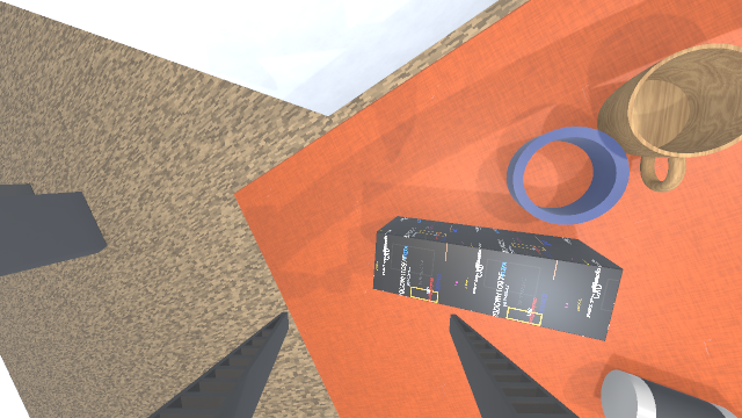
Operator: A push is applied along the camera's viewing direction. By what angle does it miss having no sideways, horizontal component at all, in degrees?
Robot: 22
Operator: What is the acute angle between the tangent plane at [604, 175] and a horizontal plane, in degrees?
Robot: 90
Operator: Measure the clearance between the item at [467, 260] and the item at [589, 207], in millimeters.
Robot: 23
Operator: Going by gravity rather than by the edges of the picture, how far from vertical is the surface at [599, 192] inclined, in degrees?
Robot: 0
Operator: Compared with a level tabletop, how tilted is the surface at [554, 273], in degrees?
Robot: 0
